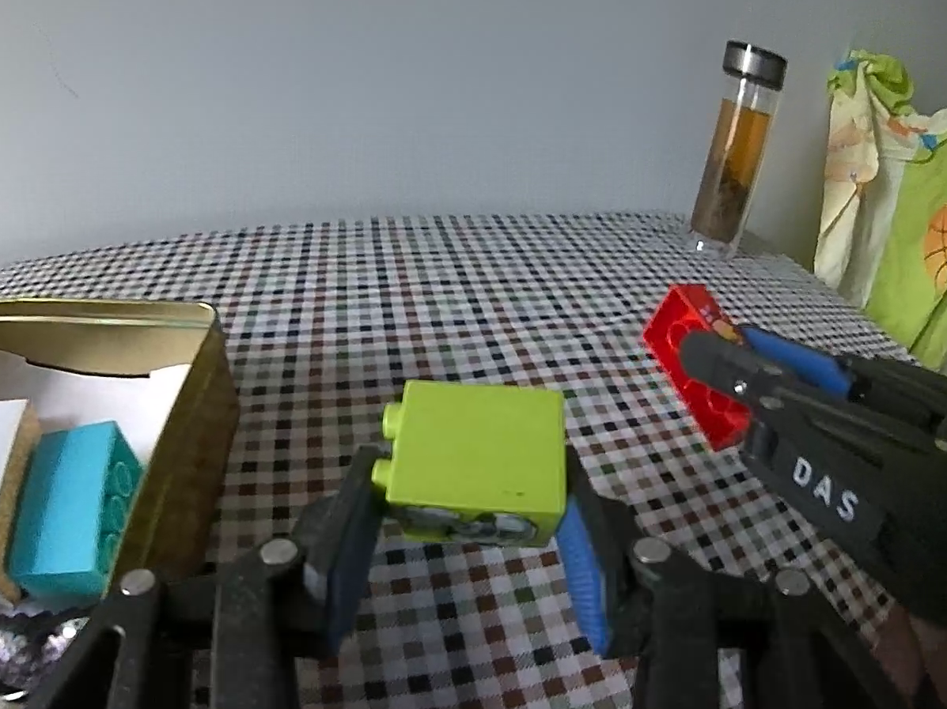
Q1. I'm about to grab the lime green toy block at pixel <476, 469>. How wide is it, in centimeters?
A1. 3.8cm or so.

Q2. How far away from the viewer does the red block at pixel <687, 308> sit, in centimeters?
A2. That's 18.4cm.

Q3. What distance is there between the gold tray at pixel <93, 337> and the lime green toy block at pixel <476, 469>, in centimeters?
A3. 20.6cm

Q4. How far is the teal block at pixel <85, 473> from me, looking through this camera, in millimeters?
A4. I'd estimate 121mm.

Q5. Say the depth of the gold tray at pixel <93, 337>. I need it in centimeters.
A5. Looks like 18.7cm.

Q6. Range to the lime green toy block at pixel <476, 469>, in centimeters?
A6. Roughly 10.2cm from the viewpoint.

